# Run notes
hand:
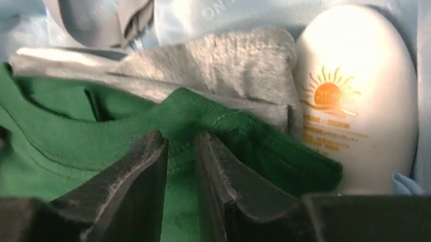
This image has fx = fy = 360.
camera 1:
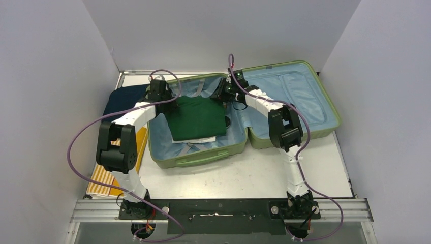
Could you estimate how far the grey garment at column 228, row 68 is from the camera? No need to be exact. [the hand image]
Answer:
Estimated at 0.16 m.
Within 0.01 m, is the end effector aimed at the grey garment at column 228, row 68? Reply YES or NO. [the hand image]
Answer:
NO
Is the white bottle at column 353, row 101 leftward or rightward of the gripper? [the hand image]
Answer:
Easy: right.
